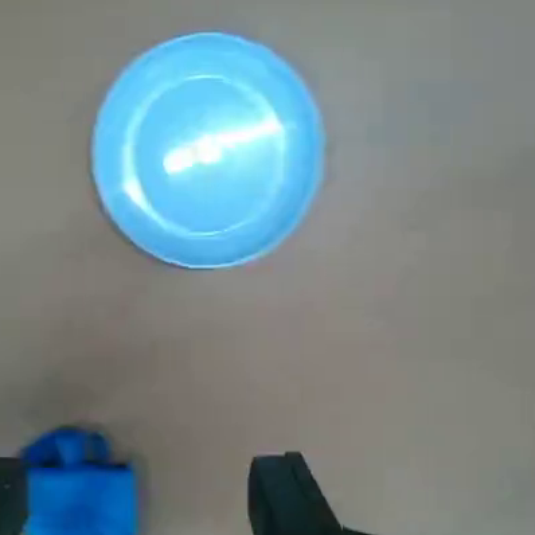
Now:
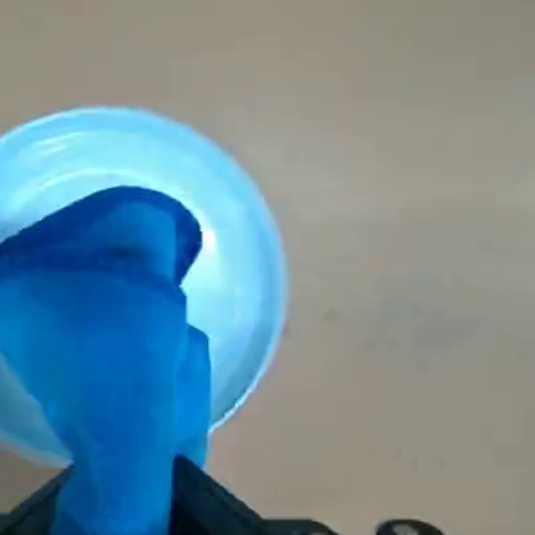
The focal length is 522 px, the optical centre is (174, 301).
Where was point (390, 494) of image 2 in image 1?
[441, 234]
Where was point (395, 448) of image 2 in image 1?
[435, 201]
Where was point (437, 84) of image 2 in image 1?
out of view
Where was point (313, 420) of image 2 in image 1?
[369, 199]
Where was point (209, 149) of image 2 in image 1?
[242, 42]
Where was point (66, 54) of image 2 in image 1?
[137, 19]
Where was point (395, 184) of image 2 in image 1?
[375, 18]
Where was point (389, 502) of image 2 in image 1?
[442, 240]
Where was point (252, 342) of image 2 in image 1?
[309, 156]
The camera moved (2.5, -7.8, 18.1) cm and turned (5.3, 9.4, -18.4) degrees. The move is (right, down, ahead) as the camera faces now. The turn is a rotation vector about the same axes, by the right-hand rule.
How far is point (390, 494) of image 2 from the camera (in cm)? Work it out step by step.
Match in image 1: (441, 234)
Lens distortion: small
Without the rotation = (441, 234) rotated by (-5.3, -9.4, 18.4) degrees = (341, 353)
Disparity in y = 353 - 494 = -141 px
Pixels from centre = 353 - 301 = 52 px
Depth = (focal length * move down - pixels from centre * move ahead) / disparity = (522 * (-7.8) - 52 * 18.1) / (-141) = (-4071.6 - 941.2) / (-141) = -5012.8 / (-141) = 35.6 cm
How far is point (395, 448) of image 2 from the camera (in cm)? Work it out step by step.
Match in image 1: (435, 201)
Lens distortion: small
Without the rotation = (435, 201) rotated by (-5.3, -9.4, 18.4) degrees = (344, 322)
Disparity in y = 322 - 448 = -126 px
Pixels from centre = 322 - 301 = 21 px
Depth = (focal length * move down - pixels from centre * move ahead) / disparity = (522 * (-7.8) - 21 * 18.1) / (-126) = (-4071.6 - 380.1) / (-126) = -4451.7 / (-126) = 35.3 cm
